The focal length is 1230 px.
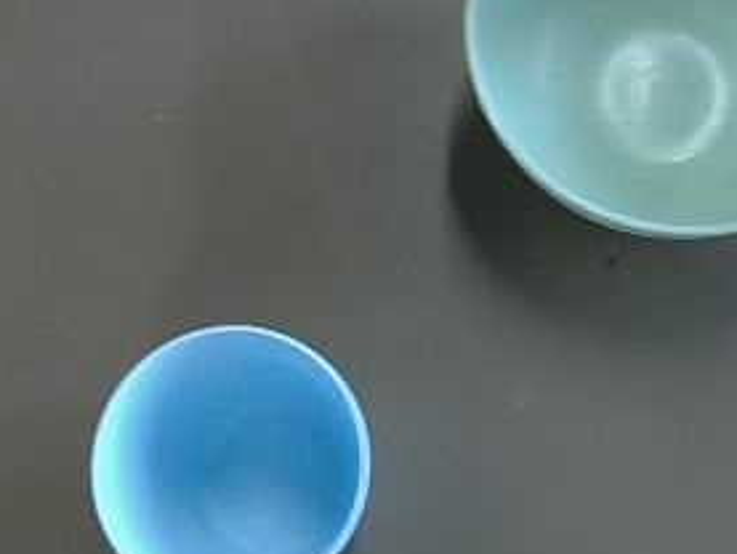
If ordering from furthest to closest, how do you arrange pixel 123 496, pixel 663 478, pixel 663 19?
pixel 663 19 → pixel 663 478 → pixel 123 496

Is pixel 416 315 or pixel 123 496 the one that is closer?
pixel 123 496

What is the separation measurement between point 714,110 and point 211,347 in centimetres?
19.8

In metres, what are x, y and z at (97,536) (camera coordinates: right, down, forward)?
(-0.093, 0.089, 0.422)

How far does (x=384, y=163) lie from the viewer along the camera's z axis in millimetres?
442

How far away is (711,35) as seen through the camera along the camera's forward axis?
1.419 ft

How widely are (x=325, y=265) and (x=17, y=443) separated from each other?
12.4 cm

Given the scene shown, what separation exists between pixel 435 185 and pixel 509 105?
4.8cm

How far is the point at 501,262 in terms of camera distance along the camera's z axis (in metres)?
0.431

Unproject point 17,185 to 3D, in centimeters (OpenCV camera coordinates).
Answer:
(-12.9, -3.4, 45.2)

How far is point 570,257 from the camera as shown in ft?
1.409

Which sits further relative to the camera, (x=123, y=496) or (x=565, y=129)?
(x=565, y=129)

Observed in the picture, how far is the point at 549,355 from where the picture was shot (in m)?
0.422

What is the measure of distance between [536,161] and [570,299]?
0.053 meters

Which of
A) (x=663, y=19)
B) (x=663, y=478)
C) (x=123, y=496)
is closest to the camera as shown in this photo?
(x=123, y=496)

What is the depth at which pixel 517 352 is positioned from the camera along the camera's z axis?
0.423 m

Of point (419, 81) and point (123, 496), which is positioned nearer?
point (123, 496)

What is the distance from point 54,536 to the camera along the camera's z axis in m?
0.423

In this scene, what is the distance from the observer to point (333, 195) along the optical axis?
1.448 ft

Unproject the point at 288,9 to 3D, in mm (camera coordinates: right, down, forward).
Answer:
(-30, -100, 459)

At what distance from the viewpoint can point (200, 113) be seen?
0.452m

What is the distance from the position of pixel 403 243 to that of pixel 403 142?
0.038 meters

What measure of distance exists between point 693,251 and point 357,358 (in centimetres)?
12.2
